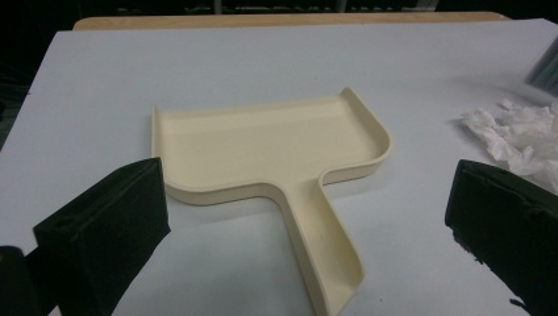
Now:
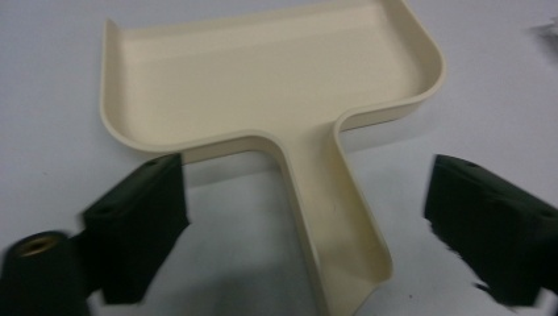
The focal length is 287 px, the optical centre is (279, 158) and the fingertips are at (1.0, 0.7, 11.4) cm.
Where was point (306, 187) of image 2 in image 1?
[301, 221]
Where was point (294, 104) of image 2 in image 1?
[289, 164]
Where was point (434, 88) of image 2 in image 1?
[386, 154]
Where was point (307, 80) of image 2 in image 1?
[298, 148]
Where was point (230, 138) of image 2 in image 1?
[246, 184]
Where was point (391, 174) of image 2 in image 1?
[361, 214]
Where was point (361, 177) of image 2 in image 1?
[340, 215]
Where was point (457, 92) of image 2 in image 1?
[403, 159]
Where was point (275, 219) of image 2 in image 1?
[278, 246]
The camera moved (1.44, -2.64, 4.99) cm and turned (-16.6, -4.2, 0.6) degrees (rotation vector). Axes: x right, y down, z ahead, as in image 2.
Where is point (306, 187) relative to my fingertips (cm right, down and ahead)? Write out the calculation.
Same point in image 1: (301, 221)
Lens distortion: small
With the camera's turn undone = (301, 221) rotated by (16.6, 4.2, -0.6) degrees = (322, 137)
Disparity in y = 137 - 187 = -50 px
Pixels from centre = 137 - 158 = -21 px
Depth = (focal length · move down - pixels from centre · move ahead) / disparity = (287 · (-2.64) - (-21) · 4.99) / (-50) = (-757.68 - (-104.79)) / (-50) = -652.89 / (-50) = 13.1 cm
Right of the camera = (x - centre x) · depth / focal length = (306 - 279) · 13.1 / 287 = 1.2 cm
Down from the camera = (y - centre y) · depth / focal length = (187 - 158) · 13.1 / 287 = 1.3 cm
From the fingertips = (right, down, depth) - fingertips = (1.2, 1.3, 13.1) - (1.0, 0.7, 11.4) = (0.2, 0.6, 1.7) cm
If I closed now, would that point be between the fingertips? maybe
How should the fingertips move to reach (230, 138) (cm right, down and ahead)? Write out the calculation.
Same point in image 1: (246, 184)
Lens distortion: small
With the camera's turn undone = (246, 184) rotated by (16.6, 4.2, -0.6) degrees = (267, 100)
Disparity in y = 100 - 138 = -38 px
Pixels from centre = 100 - 158 = -58 px
Depth = (focal length · move down - pixels from centre · move ahead) / disparity = (287 · (-2.64) - (-58) · 4.99) / (-38) = (-757.68 - (-289.42)) / (-38) = -468.26 / (-38) = 12.3 cm
Right of the camera = (x - centre x) · depth / focal length = (230 - 279) · 12.3 / 287 = -2.1 cm
Down from the camera = (y - centre y) · depth / focal length = (138 - 158) · 12.3 / 287 = -0.9 cm
From the fingertips = (right, down, depth) - fingertips = (-2.1, -0.9, 12.3) - (1.0, 0.7, 11.4) = (-3.1, -1.6, 0.9) cm
If I closed now, would that point be between the fingertips? maybe
